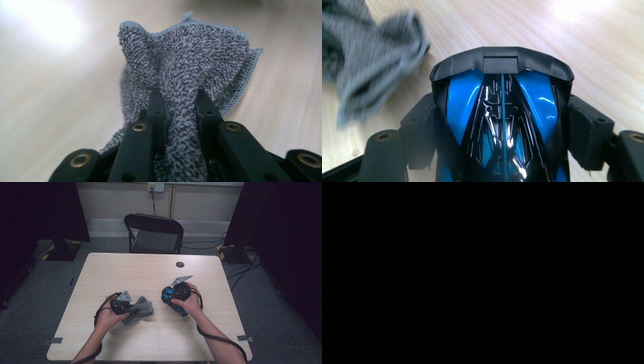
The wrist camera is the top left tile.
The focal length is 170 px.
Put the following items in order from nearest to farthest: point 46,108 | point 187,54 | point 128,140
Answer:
point 128,140 → point 187,54 → point 46,108

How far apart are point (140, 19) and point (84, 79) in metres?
0.098

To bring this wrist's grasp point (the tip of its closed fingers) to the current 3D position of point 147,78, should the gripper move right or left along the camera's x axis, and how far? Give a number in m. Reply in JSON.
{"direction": "left", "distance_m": 0.018}

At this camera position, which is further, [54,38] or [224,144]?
[54,38]

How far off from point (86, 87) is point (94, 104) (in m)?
0.021

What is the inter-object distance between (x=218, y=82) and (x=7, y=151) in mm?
162

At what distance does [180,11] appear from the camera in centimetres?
20.7

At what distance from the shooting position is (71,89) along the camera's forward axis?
15.1 centimetres

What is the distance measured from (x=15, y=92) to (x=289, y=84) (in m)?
0.257

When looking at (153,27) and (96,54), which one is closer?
(96,54)

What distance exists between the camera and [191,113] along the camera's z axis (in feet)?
0.268

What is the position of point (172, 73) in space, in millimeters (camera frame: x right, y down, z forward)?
(6, -10, 93)

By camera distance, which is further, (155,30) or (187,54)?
(155,30)

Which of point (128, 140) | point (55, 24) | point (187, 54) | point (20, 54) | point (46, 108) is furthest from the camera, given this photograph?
point (55, 24)

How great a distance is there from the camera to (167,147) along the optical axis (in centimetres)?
7.6

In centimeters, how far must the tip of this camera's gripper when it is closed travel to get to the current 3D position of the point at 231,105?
4.5

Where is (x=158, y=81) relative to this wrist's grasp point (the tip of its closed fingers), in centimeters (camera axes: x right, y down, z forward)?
(-1.1, -1.3, -1.6)

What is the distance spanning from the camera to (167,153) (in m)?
0.075

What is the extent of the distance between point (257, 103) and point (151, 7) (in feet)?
0.539

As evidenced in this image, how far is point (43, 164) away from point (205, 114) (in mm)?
126

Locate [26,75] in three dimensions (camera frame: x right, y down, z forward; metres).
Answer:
(-0.129, -0.015, 0.156)

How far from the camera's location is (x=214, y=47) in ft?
0.337

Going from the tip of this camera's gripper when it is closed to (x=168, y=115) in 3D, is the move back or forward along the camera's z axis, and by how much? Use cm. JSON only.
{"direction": "back", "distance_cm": 3.1}

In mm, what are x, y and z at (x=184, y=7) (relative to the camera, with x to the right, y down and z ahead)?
(29, -106, 210)

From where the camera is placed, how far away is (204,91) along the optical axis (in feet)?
0.306

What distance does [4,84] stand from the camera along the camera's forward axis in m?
0.151

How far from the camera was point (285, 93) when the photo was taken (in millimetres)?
156
